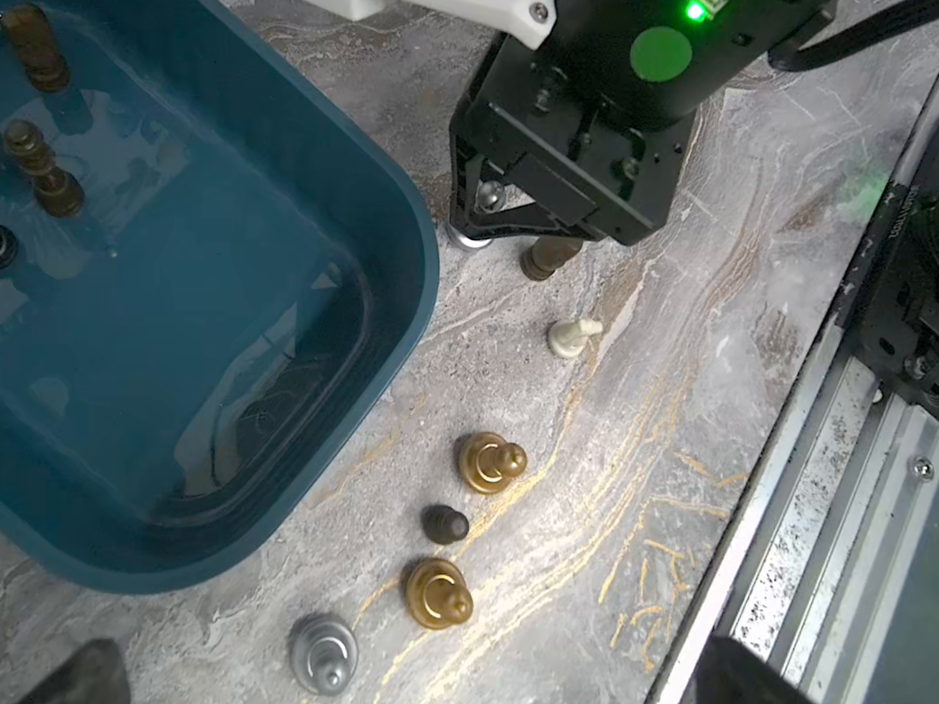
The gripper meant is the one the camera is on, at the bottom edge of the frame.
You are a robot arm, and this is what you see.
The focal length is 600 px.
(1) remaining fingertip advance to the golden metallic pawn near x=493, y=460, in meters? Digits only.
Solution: 0.128
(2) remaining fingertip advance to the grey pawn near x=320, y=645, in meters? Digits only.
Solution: 0.089
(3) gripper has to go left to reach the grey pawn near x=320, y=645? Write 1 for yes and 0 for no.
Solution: 1
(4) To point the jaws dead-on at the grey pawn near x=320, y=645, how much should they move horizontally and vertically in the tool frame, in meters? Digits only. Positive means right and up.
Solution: -0.037, -0.109
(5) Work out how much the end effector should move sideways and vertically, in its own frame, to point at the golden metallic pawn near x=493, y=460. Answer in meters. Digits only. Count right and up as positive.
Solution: 0.029, -0.059
